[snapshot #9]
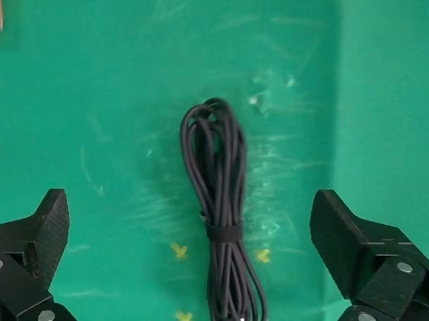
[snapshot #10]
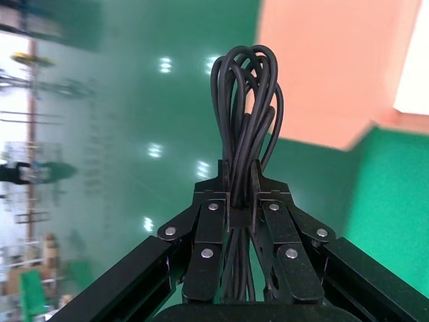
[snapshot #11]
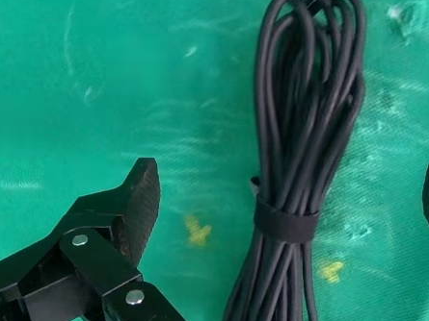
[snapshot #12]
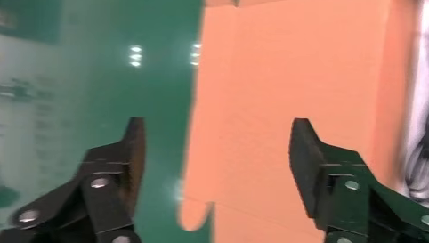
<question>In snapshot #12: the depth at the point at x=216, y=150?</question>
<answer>40.1 cm.</answer>
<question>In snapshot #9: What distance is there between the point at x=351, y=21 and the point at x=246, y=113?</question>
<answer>9.0 cm.</answer>
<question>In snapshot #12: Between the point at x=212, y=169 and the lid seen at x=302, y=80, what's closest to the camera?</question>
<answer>The lid seen at x=302, y=80.</answer>
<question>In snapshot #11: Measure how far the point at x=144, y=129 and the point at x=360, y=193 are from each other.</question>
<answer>9.9 cm.</answer>
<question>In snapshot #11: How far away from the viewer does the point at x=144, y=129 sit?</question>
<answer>18.8 cm.</answer>
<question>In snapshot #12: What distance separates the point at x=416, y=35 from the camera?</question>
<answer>27.9 cm.</answer>
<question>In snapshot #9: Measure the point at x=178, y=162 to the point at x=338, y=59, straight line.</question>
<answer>13.1 cm.</answer>
